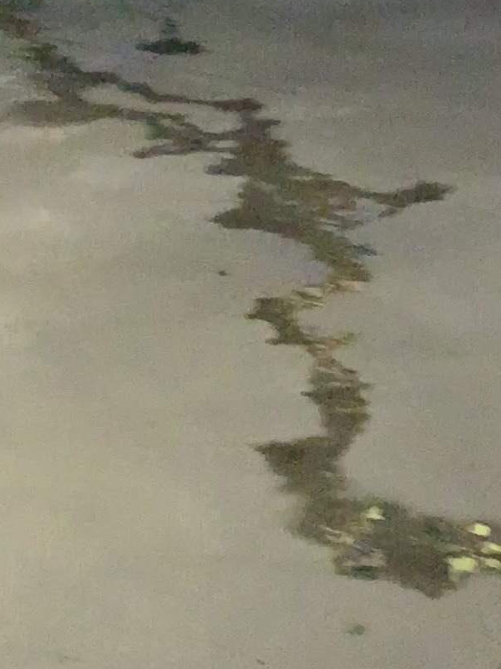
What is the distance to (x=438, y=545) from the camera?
2.74 m

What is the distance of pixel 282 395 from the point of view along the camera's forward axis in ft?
11.3

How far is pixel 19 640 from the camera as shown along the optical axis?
2.51m

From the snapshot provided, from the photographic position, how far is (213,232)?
4.78 meters

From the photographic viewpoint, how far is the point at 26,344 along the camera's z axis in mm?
3856

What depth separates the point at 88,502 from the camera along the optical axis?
9.79 feet

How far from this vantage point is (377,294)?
410cm

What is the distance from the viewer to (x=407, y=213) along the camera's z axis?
4.93 m

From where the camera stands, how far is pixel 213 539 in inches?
111
